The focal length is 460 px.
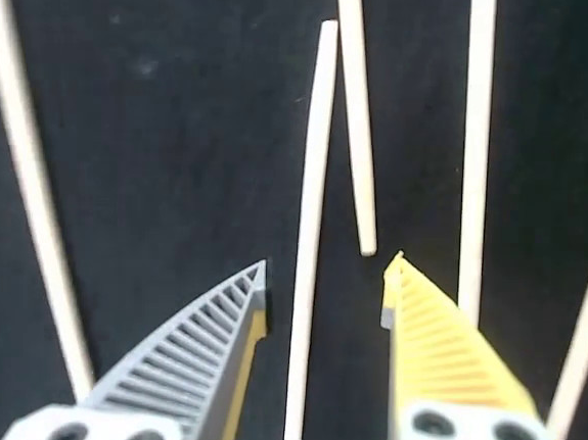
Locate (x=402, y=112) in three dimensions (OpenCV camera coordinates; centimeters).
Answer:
(3.0, -2.9, 12.6)

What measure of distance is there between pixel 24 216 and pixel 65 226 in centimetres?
1.4

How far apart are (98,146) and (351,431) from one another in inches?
4.73

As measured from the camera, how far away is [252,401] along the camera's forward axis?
15.6cm

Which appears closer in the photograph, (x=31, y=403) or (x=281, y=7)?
(x=281, y=7)

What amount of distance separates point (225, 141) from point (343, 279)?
2.12 inches

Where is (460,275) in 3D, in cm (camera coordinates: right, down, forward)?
(4.8, 1.6, 13.6)

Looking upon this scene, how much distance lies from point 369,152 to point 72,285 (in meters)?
0.103

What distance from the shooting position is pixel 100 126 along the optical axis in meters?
0.135

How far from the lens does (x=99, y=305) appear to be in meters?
0.151

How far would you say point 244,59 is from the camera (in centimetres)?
12.6

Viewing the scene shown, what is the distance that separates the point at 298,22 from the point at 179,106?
40mm

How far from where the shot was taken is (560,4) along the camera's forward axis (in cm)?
11.6

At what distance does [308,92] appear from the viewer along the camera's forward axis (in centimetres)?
12.7

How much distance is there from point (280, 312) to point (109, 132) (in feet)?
0.245

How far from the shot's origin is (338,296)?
142mm

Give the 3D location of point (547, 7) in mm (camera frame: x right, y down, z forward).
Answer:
(64, -54, 116)

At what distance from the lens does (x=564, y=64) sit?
119 mm

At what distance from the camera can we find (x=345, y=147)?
0.130 metres
